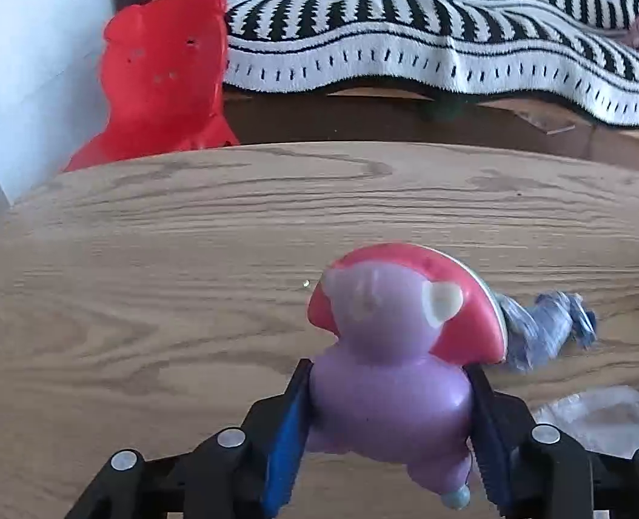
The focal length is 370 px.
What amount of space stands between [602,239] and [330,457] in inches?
9.26

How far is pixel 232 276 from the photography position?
0.21 metres

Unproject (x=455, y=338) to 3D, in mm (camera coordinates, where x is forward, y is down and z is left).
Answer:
(89, 20, -34)

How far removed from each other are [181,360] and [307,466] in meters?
0.08

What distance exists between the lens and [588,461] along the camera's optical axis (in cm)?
5.3

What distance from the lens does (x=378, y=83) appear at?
745mm

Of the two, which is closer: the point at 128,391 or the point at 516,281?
the point at 128,391

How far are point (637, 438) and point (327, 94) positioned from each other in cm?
82.5

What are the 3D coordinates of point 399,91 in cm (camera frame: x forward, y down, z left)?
(75.6, -37.4, -16.6)

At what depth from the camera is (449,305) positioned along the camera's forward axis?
85mm

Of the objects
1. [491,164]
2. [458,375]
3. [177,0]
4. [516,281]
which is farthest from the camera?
[177,0]

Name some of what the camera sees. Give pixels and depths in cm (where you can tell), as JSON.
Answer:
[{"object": "white cabinet", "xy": [7, 62]}, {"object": "crumpled blue wrapper", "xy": [547, 326], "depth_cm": 13.5}, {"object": "wooden table", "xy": [140, 304], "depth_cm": 20.1}, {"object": "red bag", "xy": [165, 74], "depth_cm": 70.3}]

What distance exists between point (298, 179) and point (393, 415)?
0.21 meters

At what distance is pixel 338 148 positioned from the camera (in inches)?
11.67

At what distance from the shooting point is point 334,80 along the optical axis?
75.6 centimetres

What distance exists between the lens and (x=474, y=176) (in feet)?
0.87

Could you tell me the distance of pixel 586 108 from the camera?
661 millimetres
